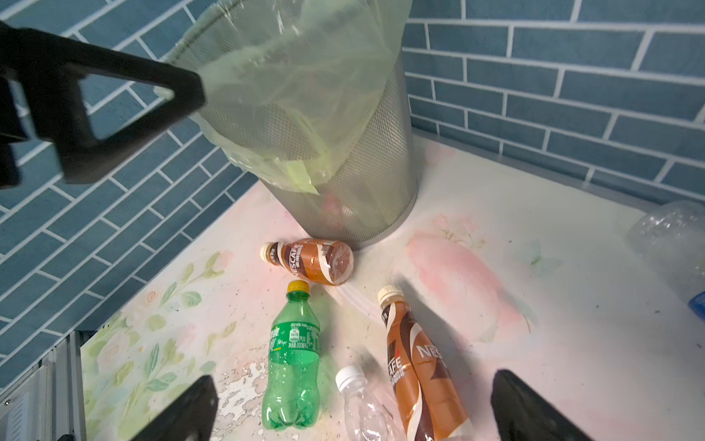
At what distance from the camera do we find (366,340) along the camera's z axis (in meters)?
0.356

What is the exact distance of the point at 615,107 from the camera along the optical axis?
0.319 metres

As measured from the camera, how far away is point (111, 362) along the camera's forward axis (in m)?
0.476

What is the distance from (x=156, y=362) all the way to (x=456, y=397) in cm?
46.4

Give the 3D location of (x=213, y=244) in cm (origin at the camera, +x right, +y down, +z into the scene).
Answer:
(-28.1, 4.6, 56.1)

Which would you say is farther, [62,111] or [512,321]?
[512,321]

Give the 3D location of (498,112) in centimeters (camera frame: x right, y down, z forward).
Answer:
(22.2, -15.3, 43.1)

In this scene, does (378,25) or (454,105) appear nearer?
(378,25)

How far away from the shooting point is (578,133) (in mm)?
366

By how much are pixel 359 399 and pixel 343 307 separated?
0.109m

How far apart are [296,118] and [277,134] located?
0.079 feet

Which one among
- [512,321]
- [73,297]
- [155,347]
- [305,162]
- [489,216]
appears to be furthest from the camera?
[73,297]

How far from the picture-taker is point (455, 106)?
1.572ft

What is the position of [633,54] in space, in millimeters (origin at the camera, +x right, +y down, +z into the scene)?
(275, -153, 279)

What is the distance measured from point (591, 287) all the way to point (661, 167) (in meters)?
0.157

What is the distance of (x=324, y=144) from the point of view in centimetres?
26.1

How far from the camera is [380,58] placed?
0.243 metres

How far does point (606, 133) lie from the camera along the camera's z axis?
0.344m

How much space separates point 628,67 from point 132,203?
755 millimetres

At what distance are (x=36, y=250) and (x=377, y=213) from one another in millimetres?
578

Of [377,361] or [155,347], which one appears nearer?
[377,361]

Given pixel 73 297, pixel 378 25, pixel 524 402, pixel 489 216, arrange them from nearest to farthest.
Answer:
pixel 524 402 → pixel 378 25 → pixel 489 216 → pixel 73 297

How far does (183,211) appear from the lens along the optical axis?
1.994 ft
